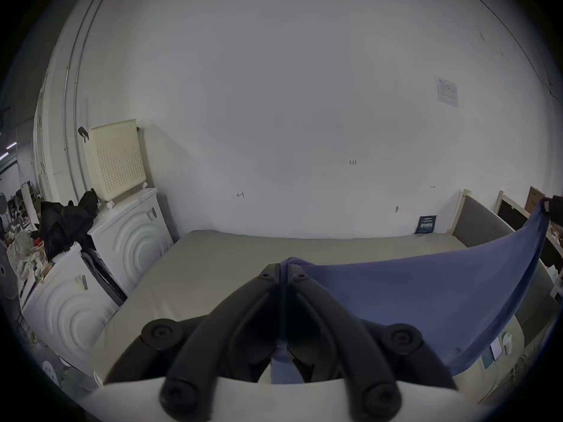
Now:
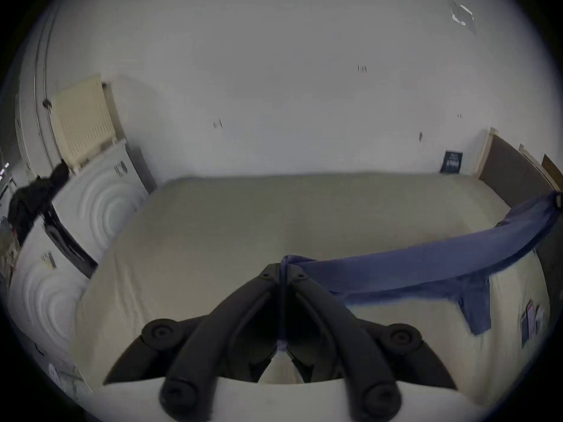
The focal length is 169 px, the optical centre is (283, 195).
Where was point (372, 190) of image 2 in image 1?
[354, 255]
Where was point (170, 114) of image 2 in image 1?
[202, 179]
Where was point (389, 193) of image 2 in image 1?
[367, 256]
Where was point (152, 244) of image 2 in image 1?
[188, 285]
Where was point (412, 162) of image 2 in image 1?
[389, 228]
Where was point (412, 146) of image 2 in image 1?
[390, 217]
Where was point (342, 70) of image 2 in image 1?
[339, 166]
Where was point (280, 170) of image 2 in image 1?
[286, 235]
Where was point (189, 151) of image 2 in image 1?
[214, 211]
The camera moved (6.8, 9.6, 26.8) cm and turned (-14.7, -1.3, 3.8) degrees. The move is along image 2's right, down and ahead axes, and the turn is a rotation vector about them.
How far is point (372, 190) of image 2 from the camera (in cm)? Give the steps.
In image 1: (354, 255)
Lens distortion: too large to triangulate
Depth ≈ 61.4 cm
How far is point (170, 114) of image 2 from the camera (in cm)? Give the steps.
In image 1: (202, 179)
Lens distortion: too large to triangulate
Depth ≈ 66.6 cm
